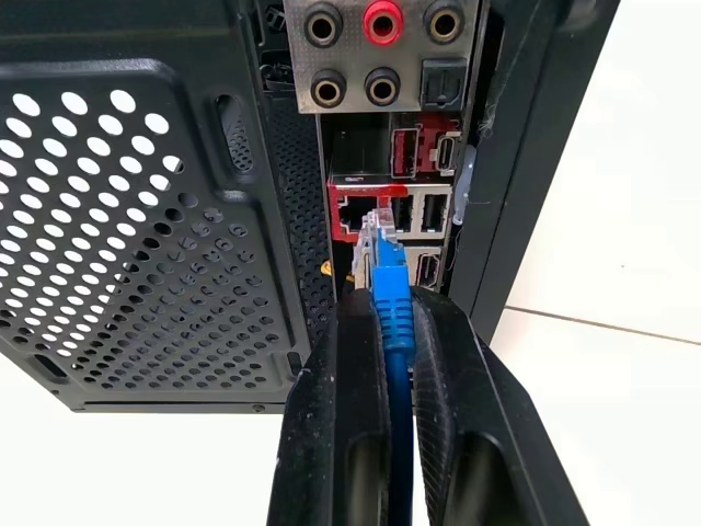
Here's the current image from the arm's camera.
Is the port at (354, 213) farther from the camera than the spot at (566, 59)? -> yes
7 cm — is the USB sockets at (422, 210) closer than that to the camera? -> no
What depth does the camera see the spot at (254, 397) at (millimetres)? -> I'd estimate 192 mm.
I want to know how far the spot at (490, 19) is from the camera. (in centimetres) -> Somewhere near 9.0 cm.
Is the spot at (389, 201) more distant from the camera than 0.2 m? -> no
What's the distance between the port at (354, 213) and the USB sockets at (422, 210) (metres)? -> About 0.020 m, straight-line.
